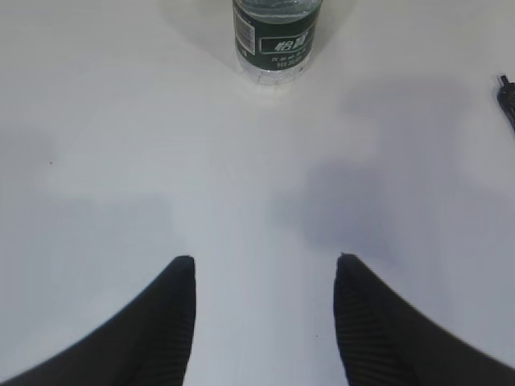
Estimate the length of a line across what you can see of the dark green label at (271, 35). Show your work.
Actual size ≈ 5.5 cm
Endpoints: (235, 33), (313, 39)
Apparent size = √((313 - 235)² + (39 - 33)²) = 78 px
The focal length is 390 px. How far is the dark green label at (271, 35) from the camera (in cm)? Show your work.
Depth = focal length · actual size / apparent size = 390 · 5.5 / 78 = 27.5 cm
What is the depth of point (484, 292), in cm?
28.2
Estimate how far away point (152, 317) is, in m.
0.083
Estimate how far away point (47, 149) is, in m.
0.311
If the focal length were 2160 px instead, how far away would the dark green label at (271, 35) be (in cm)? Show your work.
Depth = focal length · actual size / apparent size = 2160 · 5.5 / 78 = 152.3 cm
